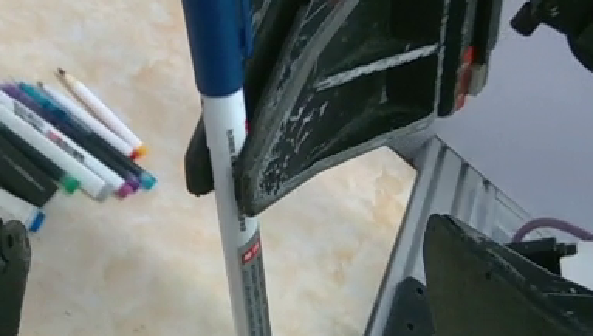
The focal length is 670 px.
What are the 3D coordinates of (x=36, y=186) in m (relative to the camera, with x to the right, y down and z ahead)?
(-0.160, 0.012, 0.398)

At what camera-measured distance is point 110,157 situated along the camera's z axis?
45.2cm

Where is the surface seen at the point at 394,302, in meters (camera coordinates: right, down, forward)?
(0.074, 0.105, 0.539)

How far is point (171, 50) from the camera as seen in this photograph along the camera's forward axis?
56.8 cm

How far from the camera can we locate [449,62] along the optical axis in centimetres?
20.3

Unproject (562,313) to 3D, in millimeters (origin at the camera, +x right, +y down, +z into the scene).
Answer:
(36, 20, 97)

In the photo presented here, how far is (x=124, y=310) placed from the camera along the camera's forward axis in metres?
0.401

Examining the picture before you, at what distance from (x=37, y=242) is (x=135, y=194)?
0.083 m

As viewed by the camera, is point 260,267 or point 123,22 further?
point 123,22

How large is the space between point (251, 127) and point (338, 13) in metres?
0.036

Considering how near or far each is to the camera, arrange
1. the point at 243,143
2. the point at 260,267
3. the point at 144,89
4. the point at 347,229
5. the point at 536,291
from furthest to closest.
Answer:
1. the point at 347,229
2. the point at 144,89
3. the point at 260,267
4. the point at 243,143
5. the point at 536,291

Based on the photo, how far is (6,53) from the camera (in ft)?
1.502

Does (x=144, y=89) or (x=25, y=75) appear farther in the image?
(x=144, y=89)

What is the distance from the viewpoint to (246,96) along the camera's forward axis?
0.541 ft

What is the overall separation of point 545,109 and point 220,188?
0.584m

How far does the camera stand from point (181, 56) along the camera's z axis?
0.570 metres

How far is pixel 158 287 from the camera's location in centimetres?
42.6

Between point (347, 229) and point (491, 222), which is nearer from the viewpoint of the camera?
point (347, 229)

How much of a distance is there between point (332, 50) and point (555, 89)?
1.800ft

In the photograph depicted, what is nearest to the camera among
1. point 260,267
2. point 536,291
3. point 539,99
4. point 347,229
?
point 536,291

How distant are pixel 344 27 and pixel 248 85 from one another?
33 mm

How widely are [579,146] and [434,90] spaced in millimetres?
544

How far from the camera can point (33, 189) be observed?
39.6cm
